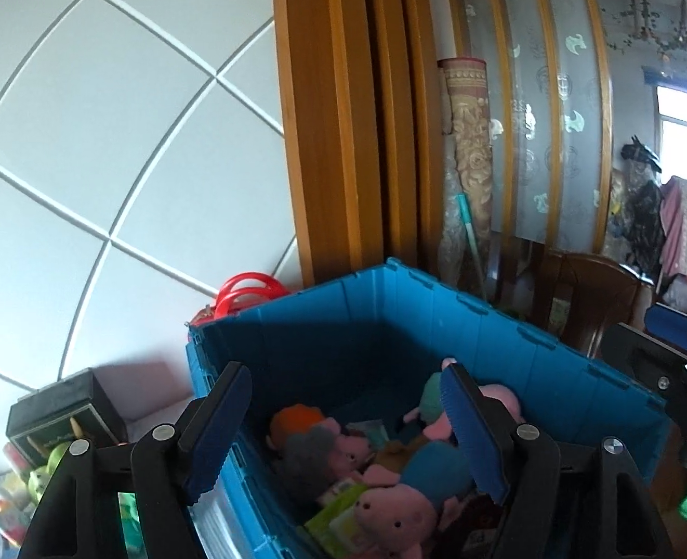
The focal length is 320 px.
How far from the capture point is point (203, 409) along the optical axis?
0.085 m

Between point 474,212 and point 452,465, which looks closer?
point 452,465

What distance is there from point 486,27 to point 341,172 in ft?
3.583

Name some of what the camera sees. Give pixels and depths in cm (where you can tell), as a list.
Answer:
- red coiled hose [249, 290]: 59.1 cm
- blue plastic crate [509, 337]: 40.8 cm
- black box [62, 410]

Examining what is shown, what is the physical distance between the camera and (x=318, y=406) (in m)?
0.641

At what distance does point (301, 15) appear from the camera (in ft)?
1.773

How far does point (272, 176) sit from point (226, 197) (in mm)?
128

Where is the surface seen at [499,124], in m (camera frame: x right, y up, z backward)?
(0.661, 0.663, -1.136)

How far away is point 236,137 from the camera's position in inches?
26.27

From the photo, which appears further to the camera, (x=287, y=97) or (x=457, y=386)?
(x=287, y=97)

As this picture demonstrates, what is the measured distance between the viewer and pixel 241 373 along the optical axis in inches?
4.24

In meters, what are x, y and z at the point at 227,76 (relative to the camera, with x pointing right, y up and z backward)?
(-0.268, 0.467, -0.599)

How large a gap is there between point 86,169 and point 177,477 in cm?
68.9

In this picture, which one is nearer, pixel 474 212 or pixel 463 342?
pixel 463 342

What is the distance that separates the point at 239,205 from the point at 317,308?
1.102ft

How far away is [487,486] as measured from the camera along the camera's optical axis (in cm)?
6.8

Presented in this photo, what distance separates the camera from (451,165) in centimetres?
101.6

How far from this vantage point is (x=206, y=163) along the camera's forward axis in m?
0.641
